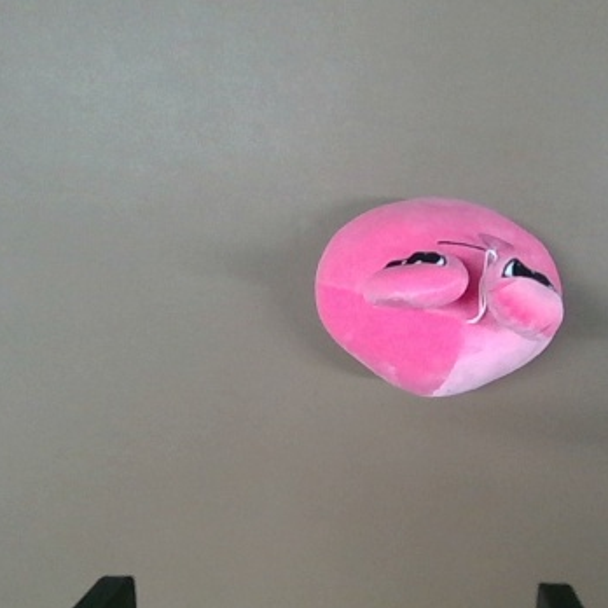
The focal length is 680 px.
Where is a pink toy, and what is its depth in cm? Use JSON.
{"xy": [437, 292], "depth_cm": 39.7}
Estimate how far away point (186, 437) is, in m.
0.62
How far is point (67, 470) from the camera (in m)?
0.64
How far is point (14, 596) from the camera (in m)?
0.67
